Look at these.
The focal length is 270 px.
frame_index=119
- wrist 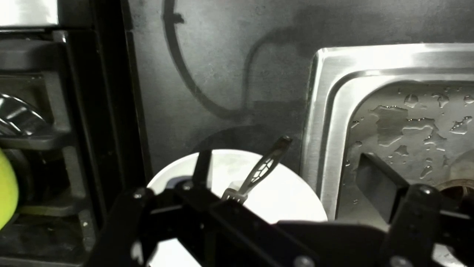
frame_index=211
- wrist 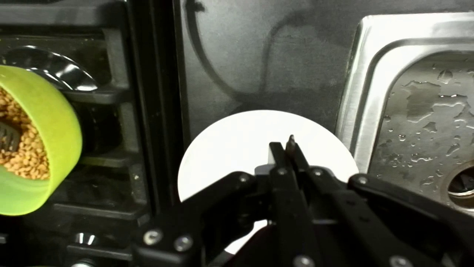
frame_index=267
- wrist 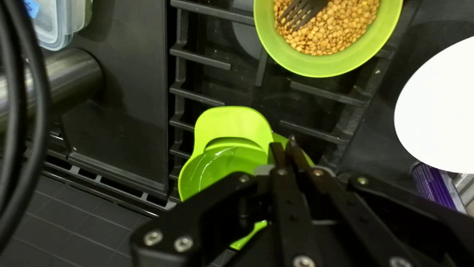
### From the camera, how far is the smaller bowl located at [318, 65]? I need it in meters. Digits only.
0.27

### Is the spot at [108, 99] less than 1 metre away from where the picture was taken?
yes

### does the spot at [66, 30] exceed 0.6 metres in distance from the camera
no

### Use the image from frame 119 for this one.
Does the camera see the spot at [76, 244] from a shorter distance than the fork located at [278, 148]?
no

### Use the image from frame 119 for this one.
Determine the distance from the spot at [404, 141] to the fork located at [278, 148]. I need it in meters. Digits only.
0.31

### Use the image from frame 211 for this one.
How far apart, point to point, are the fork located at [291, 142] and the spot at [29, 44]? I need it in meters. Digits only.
0.28

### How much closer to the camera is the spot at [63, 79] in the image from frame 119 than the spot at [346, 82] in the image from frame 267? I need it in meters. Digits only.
0.14

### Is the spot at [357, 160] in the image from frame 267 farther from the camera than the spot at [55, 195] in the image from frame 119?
yes

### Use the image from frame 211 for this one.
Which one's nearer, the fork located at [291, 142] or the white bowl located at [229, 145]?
fork

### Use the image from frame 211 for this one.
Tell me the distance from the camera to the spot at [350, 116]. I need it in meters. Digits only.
0.30

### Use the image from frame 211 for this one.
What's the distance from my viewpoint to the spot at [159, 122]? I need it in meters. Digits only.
0.28

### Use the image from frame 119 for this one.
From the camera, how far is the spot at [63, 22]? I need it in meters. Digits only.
0.20

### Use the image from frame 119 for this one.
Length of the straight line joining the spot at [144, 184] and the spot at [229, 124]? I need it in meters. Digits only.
0.13

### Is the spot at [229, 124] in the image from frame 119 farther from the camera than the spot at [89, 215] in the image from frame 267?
no

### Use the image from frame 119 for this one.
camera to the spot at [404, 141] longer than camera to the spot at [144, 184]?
yes

